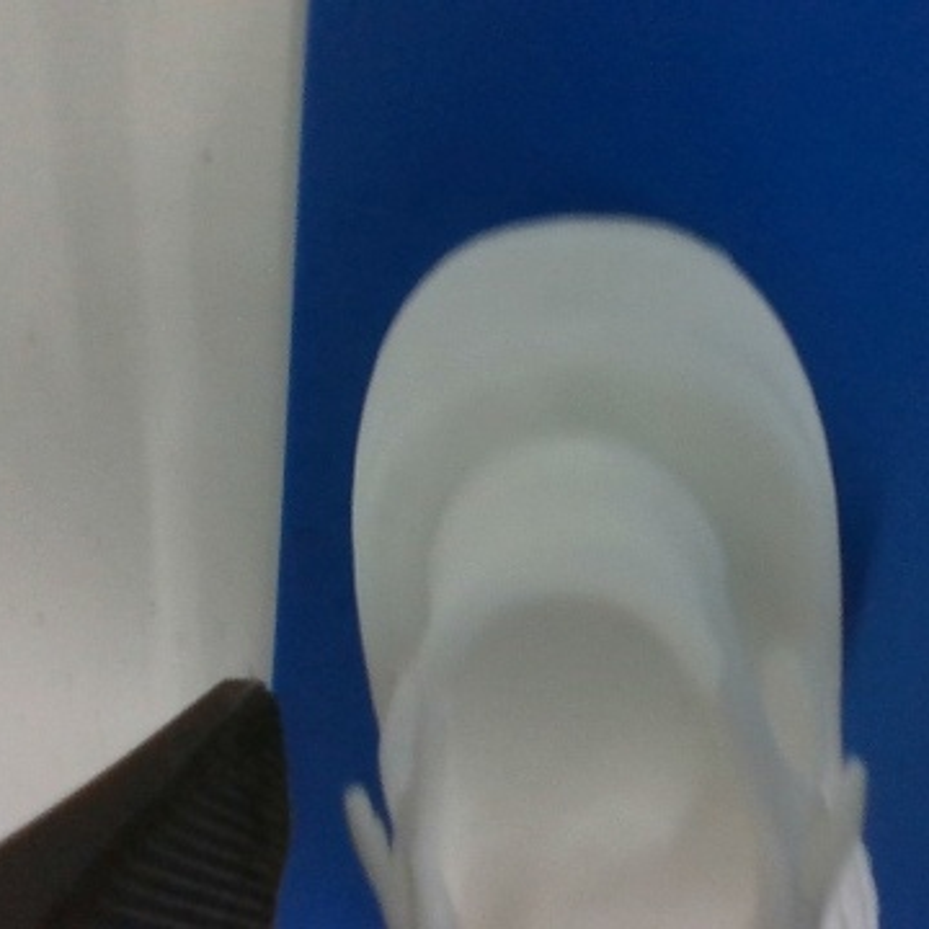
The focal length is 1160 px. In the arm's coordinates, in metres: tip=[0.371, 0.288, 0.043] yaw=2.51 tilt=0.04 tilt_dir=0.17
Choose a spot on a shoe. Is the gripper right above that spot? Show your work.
Shoe: at (607, 594)
Going straight down, the gripper lands at: (621, 703)
Offset right in the image ≈ -0.002 m
Offset up in the image ≈ 0.012 m
Image right, in the arm's axes = (cos(yaw), sin(yaw)) = (cos(2.51), sin(2.51)) = (-0.807, 0.590)
Image up, in the arm's axes = (-sin(yaw), cos(yaw)) = (-0.590, -0.807)
Move = offset right × image right + offset up × image up = -0.002 × (-0.807, 0.590) + 0.012 × (-0.590, -0.807) = (-0.005, -0.011) m
Target = tip + move = (0.371, 0.288) + (-0.005, -0.011) = (0.366, 0.277) m
Length of the move = √((-0.005)² + (-0.011)²) = 0.012 m
Lined up (within 0.02 m)? 0.012 < 0.02, so yes
